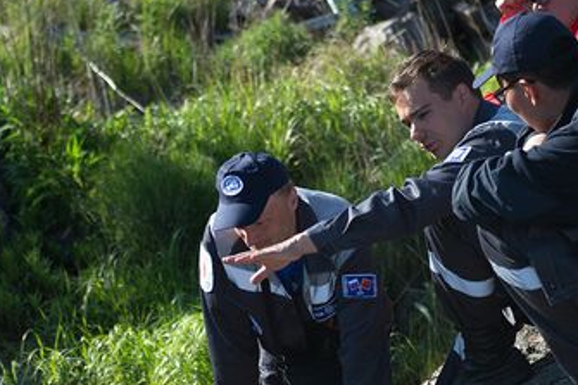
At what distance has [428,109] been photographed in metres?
4.51

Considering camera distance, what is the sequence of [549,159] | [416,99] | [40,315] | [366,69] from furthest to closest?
[366,69], [40,315], [416,99], [549,159]

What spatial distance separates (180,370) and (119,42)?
3868 mm

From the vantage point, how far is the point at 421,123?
14.9 ft

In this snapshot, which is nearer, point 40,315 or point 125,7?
point 40,315

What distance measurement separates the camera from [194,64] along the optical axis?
9.73 meters

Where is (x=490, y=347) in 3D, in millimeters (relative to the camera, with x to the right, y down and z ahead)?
(616, 475, 4504)

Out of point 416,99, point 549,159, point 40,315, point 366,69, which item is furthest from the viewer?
point 366,69

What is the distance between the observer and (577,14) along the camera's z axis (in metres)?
5.04

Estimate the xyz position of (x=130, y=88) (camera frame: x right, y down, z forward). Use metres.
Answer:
(-1.07, -0.70, 9.80)

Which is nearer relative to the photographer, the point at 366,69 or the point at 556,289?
the point at 556,289

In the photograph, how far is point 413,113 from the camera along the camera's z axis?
178 inches

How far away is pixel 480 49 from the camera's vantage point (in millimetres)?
9811

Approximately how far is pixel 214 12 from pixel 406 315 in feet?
13.6

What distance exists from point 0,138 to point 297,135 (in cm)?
193

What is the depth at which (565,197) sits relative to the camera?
3703 millimetres

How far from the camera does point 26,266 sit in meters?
8.11

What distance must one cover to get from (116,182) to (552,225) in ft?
15.6

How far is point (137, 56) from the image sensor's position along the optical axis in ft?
32.7

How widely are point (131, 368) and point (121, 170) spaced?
5.39 feet

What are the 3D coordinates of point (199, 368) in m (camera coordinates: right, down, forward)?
(-0.41, 0.80, 6.65)

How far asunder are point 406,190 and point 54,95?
5320mm

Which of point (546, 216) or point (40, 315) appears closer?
point (546, 216)
